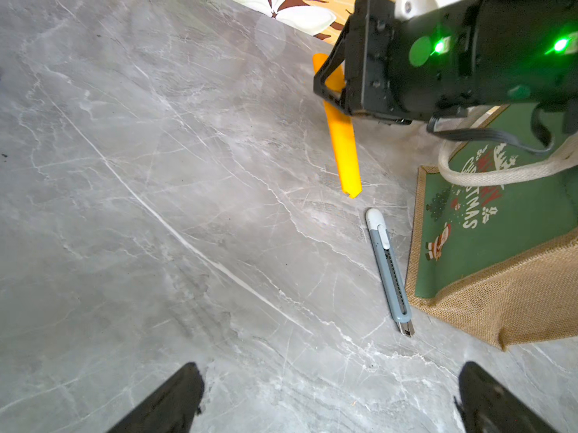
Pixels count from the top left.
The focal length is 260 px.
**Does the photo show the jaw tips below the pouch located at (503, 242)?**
yes

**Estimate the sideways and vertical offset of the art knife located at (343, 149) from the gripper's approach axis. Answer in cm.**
1.4 cm to the right, then 4.2 cm up

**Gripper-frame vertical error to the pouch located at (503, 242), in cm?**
3.9 cm down

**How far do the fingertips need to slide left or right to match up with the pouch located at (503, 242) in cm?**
17.3 cm to the right

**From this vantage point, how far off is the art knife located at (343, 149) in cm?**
23.9 cm

